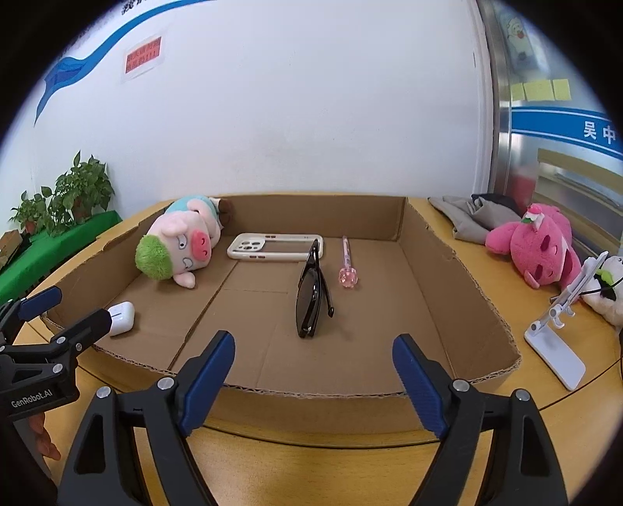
The camera is separated from the spot at pixel (116, 344) by 188 mm.
The camera is separated from the spot at pixel (298, 168) by 779 mm.
The camera is separated from the spot at pixel (146, 97) by 622 mm.
The camera is separated from the spot at pixel (168, 123) by 692 mm.
The camera is separated from the spot at pixel (489, 327) by 132 mm.
The camera is separated from the spot at pixel (226, 413) by 127 mm.
Relative to the camera, the spot at pixel (326, 122) sits at a depth of 689 mm.
